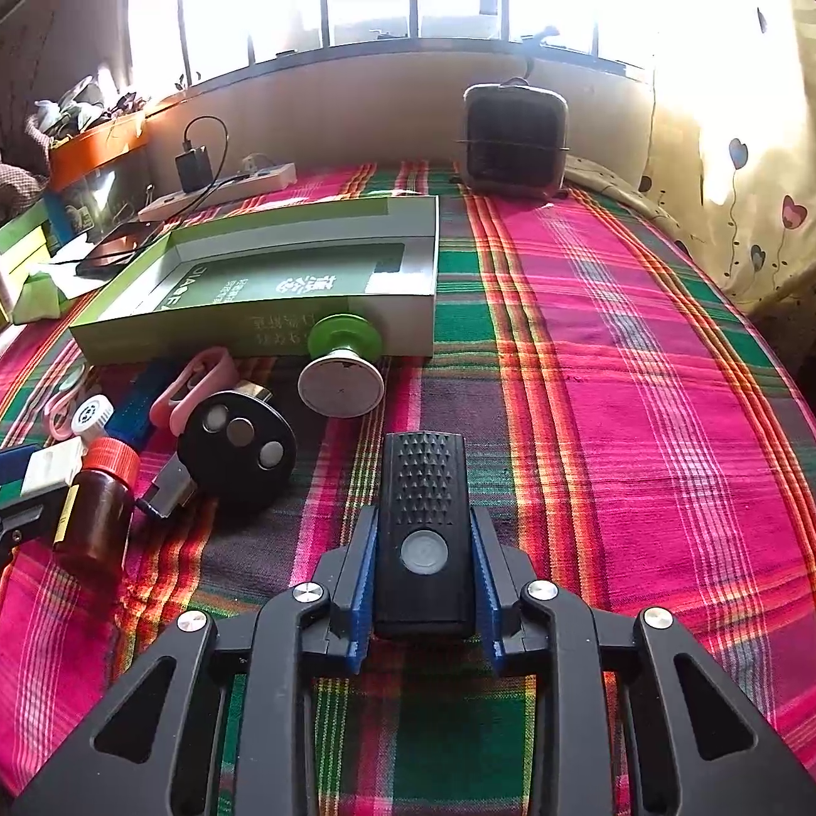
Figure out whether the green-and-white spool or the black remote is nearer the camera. black remote
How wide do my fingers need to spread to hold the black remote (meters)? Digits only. 0.026
